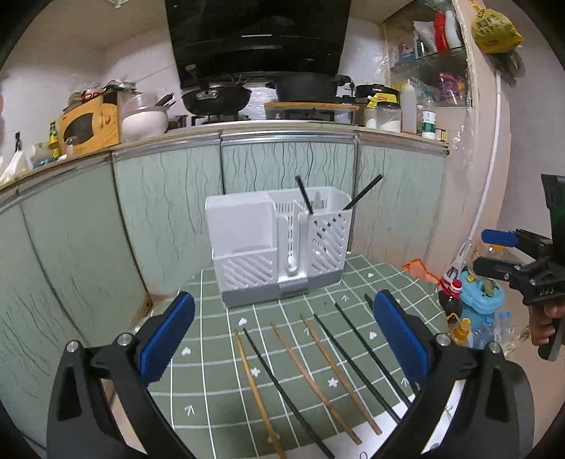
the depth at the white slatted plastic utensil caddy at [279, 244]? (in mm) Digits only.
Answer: 350
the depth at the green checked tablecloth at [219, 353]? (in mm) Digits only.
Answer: 280
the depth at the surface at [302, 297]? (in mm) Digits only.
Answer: 398
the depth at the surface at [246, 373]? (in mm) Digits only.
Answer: 253
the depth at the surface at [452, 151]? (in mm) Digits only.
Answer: 637
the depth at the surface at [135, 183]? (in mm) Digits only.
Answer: 652
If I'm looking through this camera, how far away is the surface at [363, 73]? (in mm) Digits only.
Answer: 994
